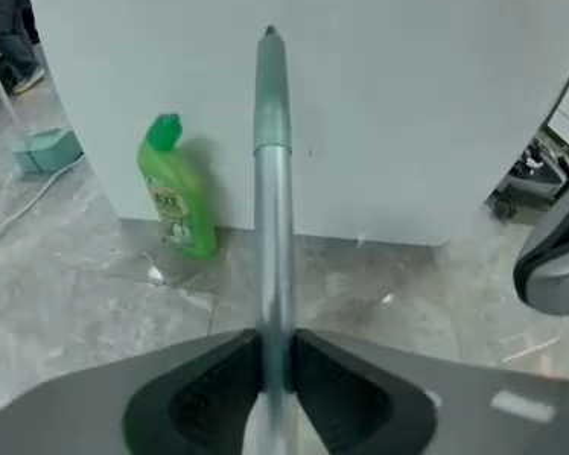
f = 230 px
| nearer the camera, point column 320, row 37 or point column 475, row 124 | point column 320, row 37 |
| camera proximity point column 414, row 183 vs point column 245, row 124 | point column 245, row 124 |
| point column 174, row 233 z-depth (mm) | 317 |
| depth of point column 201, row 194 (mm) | 279 |
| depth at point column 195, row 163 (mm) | 302 |
